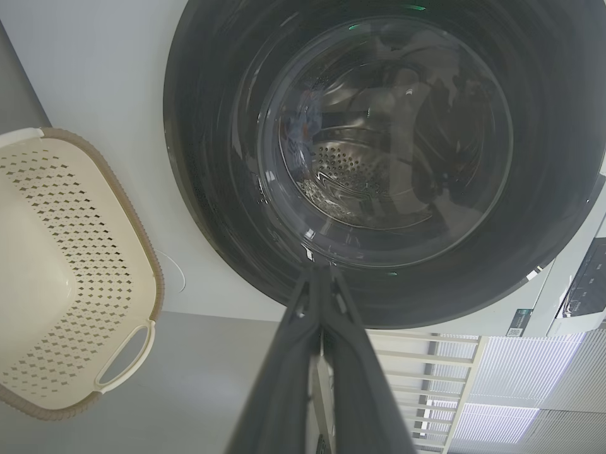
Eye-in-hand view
Estimate the true distance between the spot at pixel (10, 377) and the spot at pixel (372, 307). In centimetres, please.
42.8

Tell me how far into the scene the spot at pixel (372, 307) sits, measured from the camera. In centimetres, please.
40.3

which of the spot at pixel (454, 58) and the spot at pixel (10, 377) does the camera see from farther away
spot at pixel (10, 377)

Which is further off, the spot at pixel (546, 116) or the spot at pixel (34, 64)?
spot at pixel (34, 64)

i need the depth for the spot at pixel (96, 364)
In centimetres, please.
38.8

The spot at pixel (34, 64) to the spot at pixel (454, 58), how far, in centimetres?
46.5

If you measured straight from the spot at pixel (546, 116) to the spot at pixel (30, 234) with a ruler, what would you get, in centimetres?
59.8

Camera distance of the spot at pixel (30, 234), in centimetres?
41.0

